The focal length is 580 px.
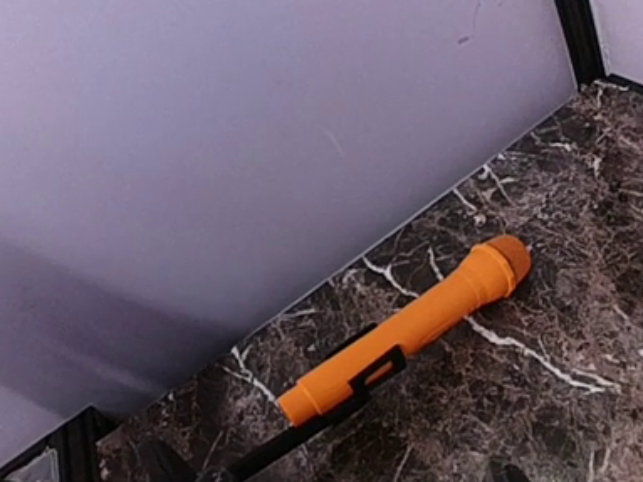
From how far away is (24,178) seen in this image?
18.53 inches

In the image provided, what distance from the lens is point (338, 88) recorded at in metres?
0.548

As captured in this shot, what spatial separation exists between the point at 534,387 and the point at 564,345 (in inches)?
1.64

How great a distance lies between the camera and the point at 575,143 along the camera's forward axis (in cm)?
54.8

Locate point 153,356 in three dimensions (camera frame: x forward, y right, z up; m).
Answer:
(0.615, -0.187, -0.129)

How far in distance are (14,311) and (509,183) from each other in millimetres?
517

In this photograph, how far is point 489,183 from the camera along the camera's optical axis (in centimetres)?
56.8

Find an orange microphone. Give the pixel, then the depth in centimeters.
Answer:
[408,323], 42.3 centimeters

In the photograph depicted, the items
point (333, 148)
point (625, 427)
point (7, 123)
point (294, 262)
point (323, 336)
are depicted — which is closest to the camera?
point (625, 427)

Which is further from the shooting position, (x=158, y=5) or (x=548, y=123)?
(x=548, y=123)

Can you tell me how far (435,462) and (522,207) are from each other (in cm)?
25.9

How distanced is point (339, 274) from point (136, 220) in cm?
20.8

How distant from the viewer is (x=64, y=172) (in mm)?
484

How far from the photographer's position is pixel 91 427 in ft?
1.936

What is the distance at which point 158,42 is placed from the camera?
463 mm

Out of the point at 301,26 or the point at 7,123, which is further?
the point at 301,26

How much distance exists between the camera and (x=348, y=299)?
21.73 inches

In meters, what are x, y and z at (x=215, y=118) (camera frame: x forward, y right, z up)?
(0.516, -0.098, 0.112)
